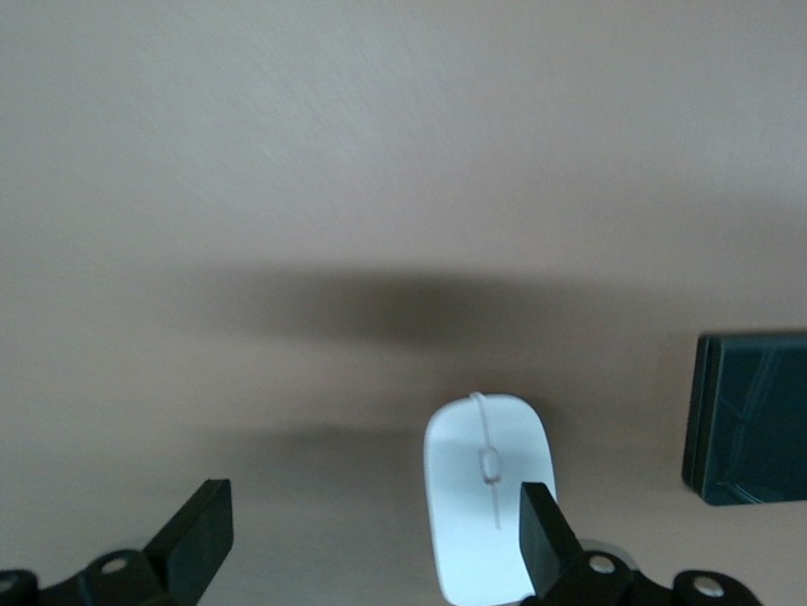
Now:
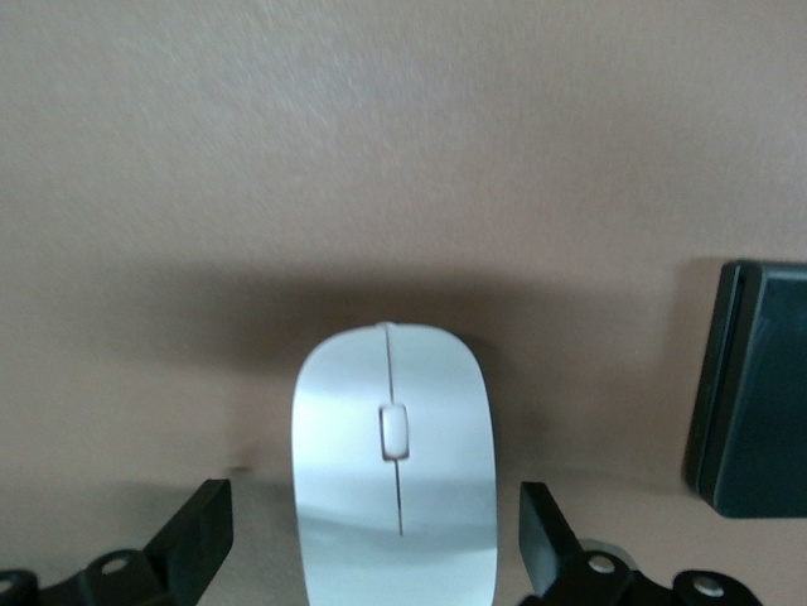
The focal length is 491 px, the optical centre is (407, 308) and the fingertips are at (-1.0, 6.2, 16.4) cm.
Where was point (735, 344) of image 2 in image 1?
[708, 395]
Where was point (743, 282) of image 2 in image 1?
[711, 351]
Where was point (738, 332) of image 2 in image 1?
[709, 387]
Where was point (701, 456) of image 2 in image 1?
[693, 465]
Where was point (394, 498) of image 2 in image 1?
[492, 506]
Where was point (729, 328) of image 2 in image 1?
[704, 384]
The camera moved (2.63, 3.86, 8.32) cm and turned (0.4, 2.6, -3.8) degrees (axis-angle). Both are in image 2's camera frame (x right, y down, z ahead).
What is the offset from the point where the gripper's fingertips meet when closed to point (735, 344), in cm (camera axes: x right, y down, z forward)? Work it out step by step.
Same point in image 1: (708, 395)
Lens distortion: small
Without the rotation = (708, 395) rotated by (-0.4, -2.6, 3.8) degrees = (672, 415)
Parallax in y = 415 − 344 = 71 px
Pixels from centre = 415 − 308 = 107 px
Depth = (focal length × move down − pixels from centre × move ahead) ÷ parallax = (491 × 3.86 − 107 × 8.32) ÷ 71 = (1895.26 − 890.24) ÷ 71 = 1005.02 ÷ 71 = 14.2 cm
Right of the camera = (x − centre x) × depth ÷ focal length = (735 − 407) × 14.2 ÷ 491 = 9.5 cm
Down from the camera = (y − centre y) × depth ÷ focal length = (344 − 308) × 14.2 ÷ 491 = 1.0 cm
From the fingertips = (right, down, depth) − fingertips = (9.5, 1.0, 14.2) − (-1.0, 6.2, 16.4) = (10.5, -5.2, -2.2) cm
Is that point where the fingertips would close? no
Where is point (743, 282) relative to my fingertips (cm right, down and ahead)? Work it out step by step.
Same point in image 1: (711, 351)
Lens distortion: small
Without the rotation = (711, 351) rotated by (-0.4, -2.6, 3.8) degrees = (678, 372)
Parallax in y = 372 − 282 = 90 px
Pixels from centre = 372 − 308 = 64 px
Depth = (focal length × move down − pixels from centre × move ahead) ÷ parallax = (491 × 3.86 − 64 × 8.32) ÷ 90 = (1895.26 − 532.48) ÷ 90 = 1362.78 ÷ 90 = 15.1 cm
Right of the camera = (x − centre x) × depth ÷ focal length = (743 − 407) × 15.1 ÷ 491 = 10.3 cm
Down from the camera = (y − centre y) × depth ÷ focal length = (282 − 308) × 15.1 ÷ 491 = -0.8 cm
From the fingertips = (right, down, depth) − fingertips = (10.3, -0.8, 15.1) − (-1.0, 6.2, 16.4) = (11.3, -7.0, -1.3) cm
Is that point where the fingertips would close? no
